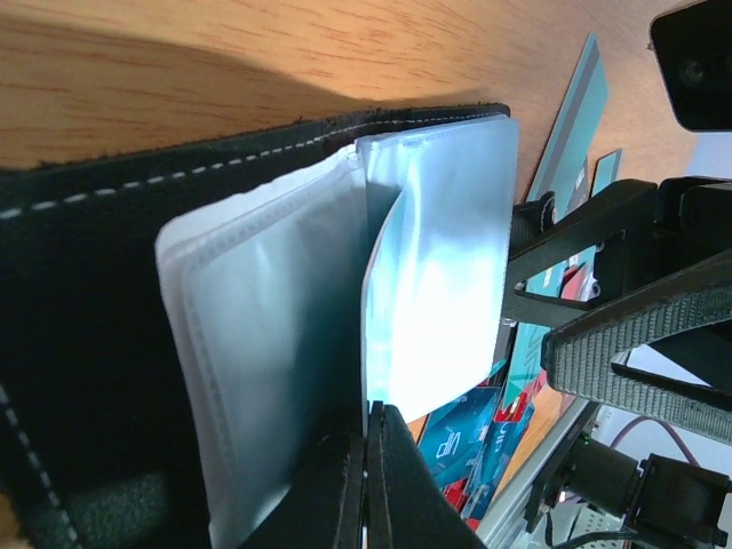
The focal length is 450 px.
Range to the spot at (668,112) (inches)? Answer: ~14.8 in
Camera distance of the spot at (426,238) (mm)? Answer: ~121 mm
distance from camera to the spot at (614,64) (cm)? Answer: ~23.0 cm
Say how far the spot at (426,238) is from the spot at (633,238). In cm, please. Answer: ~9.9 cm
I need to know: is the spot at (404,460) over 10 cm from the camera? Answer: No
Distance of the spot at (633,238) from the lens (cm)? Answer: ~16.9 cm
